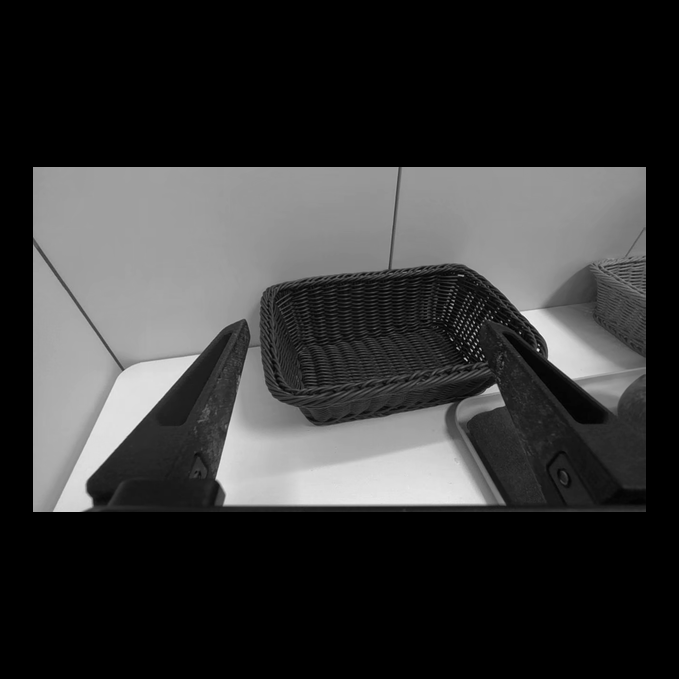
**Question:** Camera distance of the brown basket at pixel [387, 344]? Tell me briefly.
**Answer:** The depth is 18.1 inches.

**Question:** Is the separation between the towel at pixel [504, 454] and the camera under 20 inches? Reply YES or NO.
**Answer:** YES

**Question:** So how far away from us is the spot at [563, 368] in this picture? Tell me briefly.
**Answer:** The camera is 17.1 inches from the spot at [563, 368].

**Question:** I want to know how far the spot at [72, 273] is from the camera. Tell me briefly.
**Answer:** Approximately 14.3 inches.

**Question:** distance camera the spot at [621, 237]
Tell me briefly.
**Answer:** 19.0 inches from the camera.

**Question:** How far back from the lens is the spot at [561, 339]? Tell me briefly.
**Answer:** Maybe 19.0 inches.

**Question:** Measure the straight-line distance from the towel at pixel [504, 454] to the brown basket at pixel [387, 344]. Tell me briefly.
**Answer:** approx 8.4 inches

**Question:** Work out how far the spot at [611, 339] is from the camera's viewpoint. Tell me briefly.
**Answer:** I'd say 18.9 inches.

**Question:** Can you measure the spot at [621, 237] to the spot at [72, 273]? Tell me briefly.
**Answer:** Approximately 30.4 inches.

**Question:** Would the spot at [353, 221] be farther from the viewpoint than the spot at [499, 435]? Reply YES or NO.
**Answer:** YES

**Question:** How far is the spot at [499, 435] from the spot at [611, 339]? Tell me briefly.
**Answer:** I get 13.3 inches.

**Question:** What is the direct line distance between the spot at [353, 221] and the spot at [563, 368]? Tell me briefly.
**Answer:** It's about 14.2 inches.

